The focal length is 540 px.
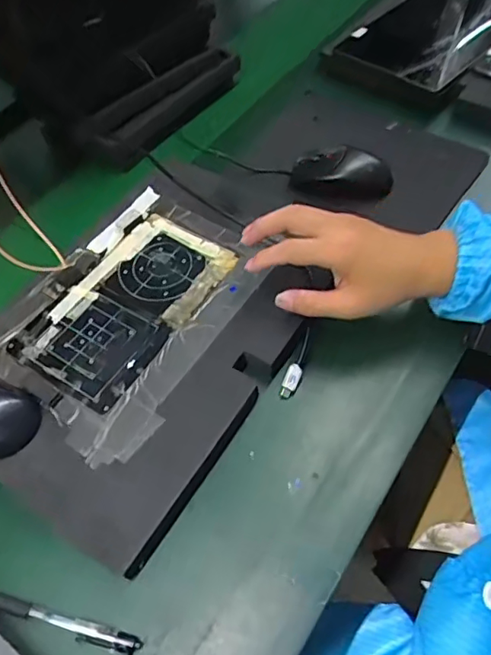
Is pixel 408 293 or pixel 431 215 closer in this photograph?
pixel 408 293

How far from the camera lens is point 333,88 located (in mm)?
696

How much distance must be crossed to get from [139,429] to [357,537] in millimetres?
193

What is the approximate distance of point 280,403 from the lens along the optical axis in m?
0.48

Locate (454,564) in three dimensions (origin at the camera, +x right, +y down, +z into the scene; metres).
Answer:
(0.181, 0.205, 0.470)

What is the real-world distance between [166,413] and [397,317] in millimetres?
231

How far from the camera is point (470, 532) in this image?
551 millimetres

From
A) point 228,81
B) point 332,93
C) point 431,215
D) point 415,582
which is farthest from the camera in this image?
point 228,81

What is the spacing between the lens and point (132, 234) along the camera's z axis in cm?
58.1

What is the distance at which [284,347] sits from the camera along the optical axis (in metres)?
0.49

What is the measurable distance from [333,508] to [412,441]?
0.09 m

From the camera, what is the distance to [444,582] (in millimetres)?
463

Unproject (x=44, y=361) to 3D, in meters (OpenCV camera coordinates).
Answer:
(-0.185, 0.031, 0.499)

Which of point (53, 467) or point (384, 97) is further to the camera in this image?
point (384, 97)

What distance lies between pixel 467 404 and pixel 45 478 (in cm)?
46.4

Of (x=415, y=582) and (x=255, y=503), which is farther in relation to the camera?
(x=415, y=582)

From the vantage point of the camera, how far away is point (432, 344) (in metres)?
0.50

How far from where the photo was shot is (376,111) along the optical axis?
2.252 feet

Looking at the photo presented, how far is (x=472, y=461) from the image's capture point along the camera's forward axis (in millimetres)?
583

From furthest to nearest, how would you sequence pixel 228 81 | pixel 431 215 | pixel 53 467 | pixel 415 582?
pixel 228 81
pixel 431 215
pixel 415 582
pixel 53 467

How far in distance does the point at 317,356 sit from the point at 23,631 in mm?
315

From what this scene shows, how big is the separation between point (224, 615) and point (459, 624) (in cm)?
18.3

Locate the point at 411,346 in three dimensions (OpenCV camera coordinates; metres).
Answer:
(0.153, 0.017, 0.500)
